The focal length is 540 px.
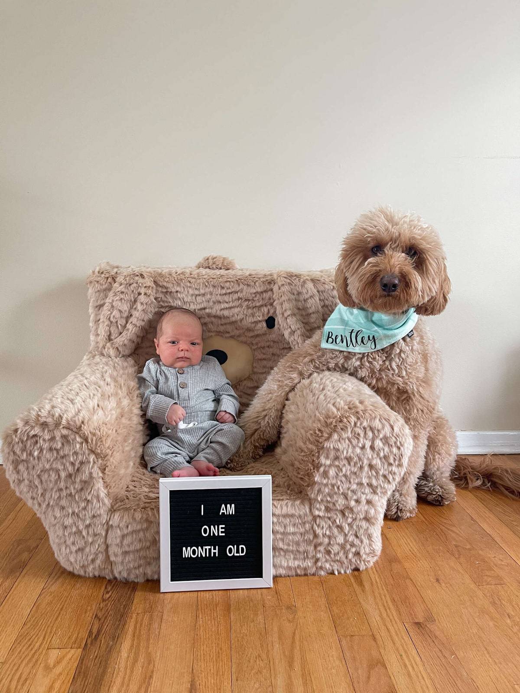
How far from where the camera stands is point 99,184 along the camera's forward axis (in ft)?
6.81

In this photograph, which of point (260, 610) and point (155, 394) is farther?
point (155, 394)

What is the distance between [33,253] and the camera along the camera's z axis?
2121mm

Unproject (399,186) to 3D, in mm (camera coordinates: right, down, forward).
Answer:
(548, -629, 2131)

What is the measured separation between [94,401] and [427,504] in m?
1.20

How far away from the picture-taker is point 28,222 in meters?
2.10

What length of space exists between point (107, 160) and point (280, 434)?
4.00ft

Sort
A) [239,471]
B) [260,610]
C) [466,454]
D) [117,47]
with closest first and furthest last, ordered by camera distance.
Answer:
1. [260,610]
2. [239,471]
3. [117,47]
4. [466,454]

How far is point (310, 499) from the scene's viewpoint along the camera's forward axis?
4.75 ft

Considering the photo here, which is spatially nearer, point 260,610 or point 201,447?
point 260,610

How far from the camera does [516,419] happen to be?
2.36 metres

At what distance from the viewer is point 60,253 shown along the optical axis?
2121 mm

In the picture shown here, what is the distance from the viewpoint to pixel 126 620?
1293 mm

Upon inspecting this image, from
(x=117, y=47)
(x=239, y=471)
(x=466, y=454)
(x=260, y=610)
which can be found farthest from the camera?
(x=466, y=454)

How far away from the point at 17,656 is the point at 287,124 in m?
1.87

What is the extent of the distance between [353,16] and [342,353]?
4.22 ft

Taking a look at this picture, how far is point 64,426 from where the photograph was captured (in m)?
1.34

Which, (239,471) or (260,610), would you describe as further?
(239,471)

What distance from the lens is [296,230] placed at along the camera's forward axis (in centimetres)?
214

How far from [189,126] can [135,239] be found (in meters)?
0.47

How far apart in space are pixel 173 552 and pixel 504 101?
201 centimetres

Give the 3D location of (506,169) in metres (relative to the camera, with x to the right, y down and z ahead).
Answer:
(0.97, -0.70, 2.14)

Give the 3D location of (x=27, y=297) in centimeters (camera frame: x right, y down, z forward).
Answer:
(-92, -19, 215)
